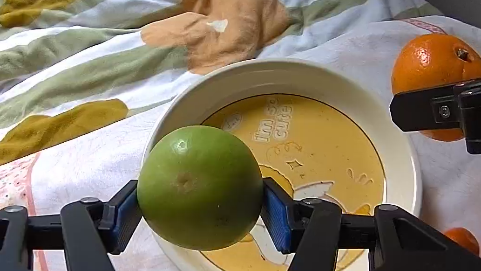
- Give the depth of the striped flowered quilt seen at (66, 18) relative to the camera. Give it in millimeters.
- 702 mm
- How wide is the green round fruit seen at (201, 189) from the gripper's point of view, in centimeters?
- 4.7 cm
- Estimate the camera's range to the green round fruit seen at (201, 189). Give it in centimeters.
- 11.6 cm
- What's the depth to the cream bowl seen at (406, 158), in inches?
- 8.8 in
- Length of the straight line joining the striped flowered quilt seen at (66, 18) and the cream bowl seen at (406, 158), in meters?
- 0.694 m
